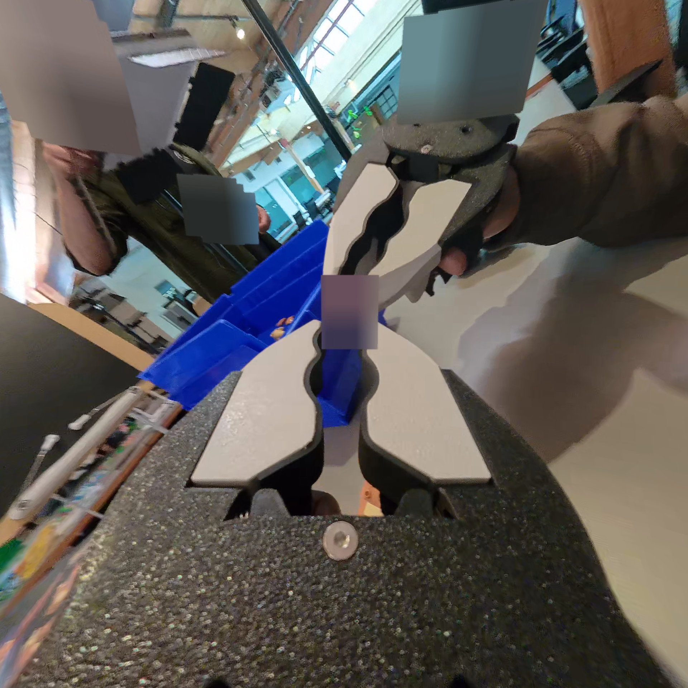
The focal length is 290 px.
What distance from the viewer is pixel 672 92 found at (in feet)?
3.46

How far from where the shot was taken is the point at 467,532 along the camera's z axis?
0.05 m

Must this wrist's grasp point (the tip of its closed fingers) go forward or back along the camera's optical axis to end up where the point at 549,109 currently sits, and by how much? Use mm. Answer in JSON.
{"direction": "forward", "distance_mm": 723}

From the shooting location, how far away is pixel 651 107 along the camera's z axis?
19.8cm

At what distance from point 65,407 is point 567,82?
2.74m

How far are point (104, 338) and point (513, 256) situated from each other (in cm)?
67.5

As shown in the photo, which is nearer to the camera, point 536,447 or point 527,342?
point 536,447

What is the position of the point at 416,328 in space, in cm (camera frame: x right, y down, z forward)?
(9.6, -2.1, 38.3)

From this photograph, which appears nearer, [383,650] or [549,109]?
[383,650]

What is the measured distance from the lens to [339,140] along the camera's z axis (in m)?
1.35

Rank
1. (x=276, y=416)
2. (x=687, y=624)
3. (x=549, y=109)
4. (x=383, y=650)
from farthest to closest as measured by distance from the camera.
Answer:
1. (x=549, y=109)
2. (x=687, y=624)
3. (x=276, y=416)
4. (x=383, y=650)

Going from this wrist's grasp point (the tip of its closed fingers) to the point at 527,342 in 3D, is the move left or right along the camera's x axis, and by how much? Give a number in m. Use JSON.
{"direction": "right", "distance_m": 0.164}

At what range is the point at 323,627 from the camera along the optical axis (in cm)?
4.1

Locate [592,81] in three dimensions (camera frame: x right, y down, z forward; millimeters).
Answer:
(1298, -1373, 1510)

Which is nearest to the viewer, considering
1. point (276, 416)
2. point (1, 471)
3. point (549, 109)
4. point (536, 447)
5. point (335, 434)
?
point (276, 416)

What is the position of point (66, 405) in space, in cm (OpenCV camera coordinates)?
(-43.5, 9.6, 45.3)

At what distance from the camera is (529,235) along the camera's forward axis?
0.23 m

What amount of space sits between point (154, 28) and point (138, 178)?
4.12 meters

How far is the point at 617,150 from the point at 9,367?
757 mm

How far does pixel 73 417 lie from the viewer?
0.45 metres

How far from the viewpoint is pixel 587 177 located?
20.3 centimetres

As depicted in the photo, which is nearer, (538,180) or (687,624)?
(687,624)

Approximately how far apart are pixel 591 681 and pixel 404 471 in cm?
3.6

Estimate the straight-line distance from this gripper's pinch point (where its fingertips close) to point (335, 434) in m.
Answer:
0.22

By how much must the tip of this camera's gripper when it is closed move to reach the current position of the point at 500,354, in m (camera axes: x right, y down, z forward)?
(0.145, 0.020, 0.122)

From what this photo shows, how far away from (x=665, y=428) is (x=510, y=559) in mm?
187

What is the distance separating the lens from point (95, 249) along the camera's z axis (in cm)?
78.0
